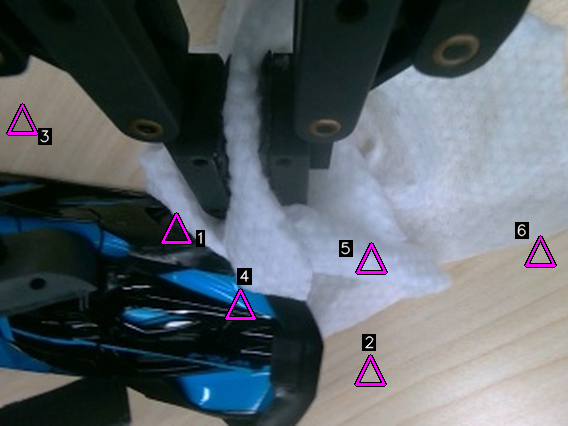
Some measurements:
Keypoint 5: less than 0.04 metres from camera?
nope

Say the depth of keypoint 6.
As far as I can tell, keypoint 6 is 0.112 metres from the camera.

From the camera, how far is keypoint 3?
From the lens, keypoint 3 is about 0.123 metres away.

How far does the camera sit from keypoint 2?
The scene depth at keypoint 2 is 0.140 metres.

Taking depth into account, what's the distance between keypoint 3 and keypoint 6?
Straight-line distance, keypoint 3 to keypoint 6: 0.165 metres.

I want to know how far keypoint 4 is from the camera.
Measured from the camera, keypoint 4 is 0.106 metres away.

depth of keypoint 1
The distance from the camera to keypoint 1 is 0.100 metres.

